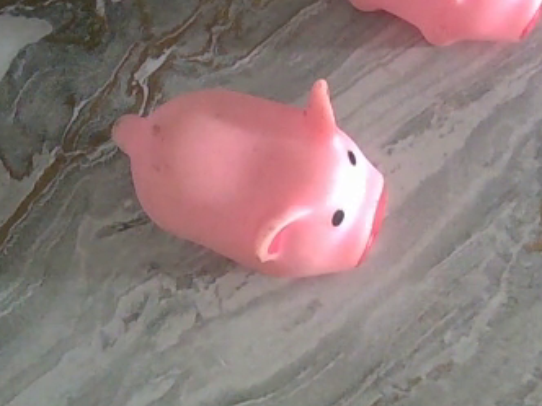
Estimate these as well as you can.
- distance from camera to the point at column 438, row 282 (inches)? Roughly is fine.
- 5 in
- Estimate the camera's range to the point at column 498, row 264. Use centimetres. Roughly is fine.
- 12 cm
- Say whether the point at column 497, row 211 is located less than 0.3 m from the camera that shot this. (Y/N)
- Y
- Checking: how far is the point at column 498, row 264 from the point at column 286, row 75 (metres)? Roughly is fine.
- 0.06 m
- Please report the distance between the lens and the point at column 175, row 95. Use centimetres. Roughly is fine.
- 14 cm
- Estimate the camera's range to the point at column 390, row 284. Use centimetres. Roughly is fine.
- 13 cm
